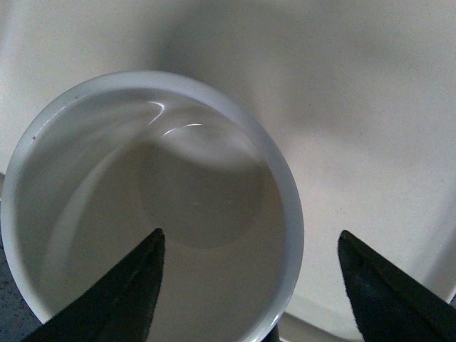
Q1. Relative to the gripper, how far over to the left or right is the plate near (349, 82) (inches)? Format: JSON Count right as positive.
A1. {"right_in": 2.2}

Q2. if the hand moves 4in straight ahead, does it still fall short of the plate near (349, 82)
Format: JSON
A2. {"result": false}

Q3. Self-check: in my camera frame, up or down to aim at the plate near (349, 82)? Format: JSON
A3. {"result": "up"}

